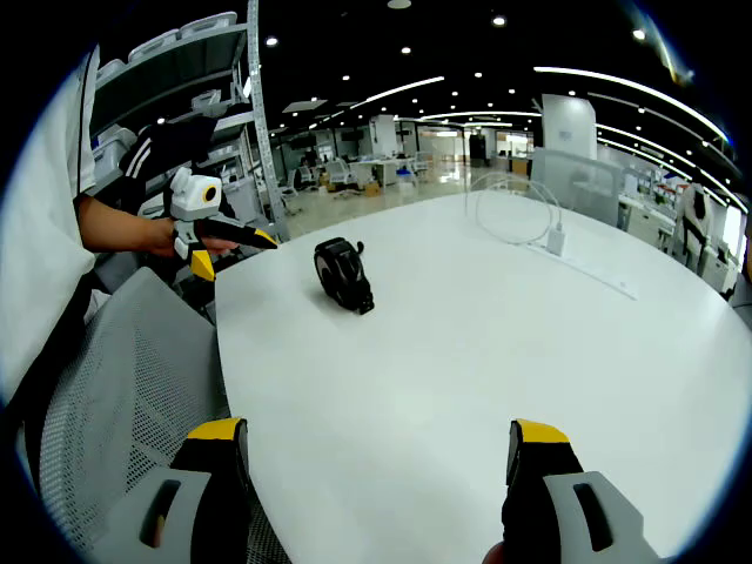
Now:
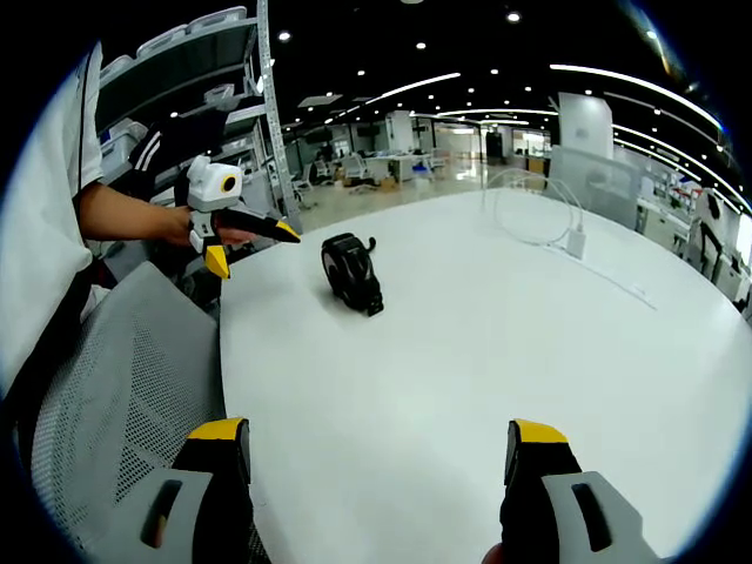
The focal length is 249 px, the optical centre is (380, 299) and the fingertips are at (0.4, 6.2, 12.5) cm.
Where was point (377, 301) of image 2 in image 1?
[368, 301]
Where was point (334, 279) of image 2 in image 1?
[327, 281]
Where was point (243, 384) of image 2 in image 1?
[241, 385]
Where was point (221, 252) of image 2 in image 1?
[207, 258]
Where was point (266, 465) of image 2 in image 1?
[262, 466]
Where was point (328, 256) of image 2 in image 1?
[321, 259]
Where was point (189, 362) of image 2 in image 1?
[189, 364]
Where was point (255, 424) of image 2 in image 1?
[253, 424]
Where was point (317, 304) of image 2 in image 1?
[311, 306]
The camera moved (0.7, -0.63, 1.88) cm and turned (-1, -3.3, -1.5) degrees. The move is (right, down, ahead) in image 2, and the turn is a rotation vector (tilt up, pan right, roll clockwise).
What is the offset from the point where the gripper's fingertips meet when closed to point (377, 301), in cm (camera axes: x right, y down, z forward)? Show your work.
Same point in image 1: (368, 301)
Lens distortion: small
With the camera's turn undone = (368, 301) rotated by (1, 3.3, 1.5) degrees = (382, 297)
Shift in x = 382 − 377 = 5 px, too small to triangulate
Estimated depth ≈ 30.4 cm
Right of the camera = (x − centre x) × depth ÷ focal length = (377 − 380) × 30.4 ÷ 249 = -0.4 cm
Down from the camera = (y − centre y) × depth ÷ focal length = (301 − 299) × 30.4 ÷ 249 = 0.2 cm
From the fingertips = (right, down, depth) − fingertips = (-0.4, 0.2, 30.4) − (0.4, 6.2, 12.5) = (-0.8, -6.0, 17.9) cm
Between the fingers? no
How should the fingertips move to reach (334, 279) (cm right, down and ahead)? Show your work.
Same point in image 1: (327, 281)
Lens distortion: small
With the camera's turn undone = (327, 281) rotated by (1, 3.3, 1.5) degrees = (342, 276)
Shift in x = 342 − 334 = 8 px, too small to triangulate
Estimated depth ≈ 32.5 cm
Right of the camera = (x − centre x) × depth ÷ focal length = (334 − 380) × 32.5 ÷ 249 = -6.0 cm
Down from the camera = (y − centre y) × depth ÷ focal length = (279 − 299) × 32.5 ÷ 249 = -2.6 cm
From the fingertips = (right, down, depth) − fingertips = (-6.0, -2.6, 32.5) − (0.4, 6.2, 12.5) = (-6.4, -8.8, 20.0) cm
Between the fingers? no
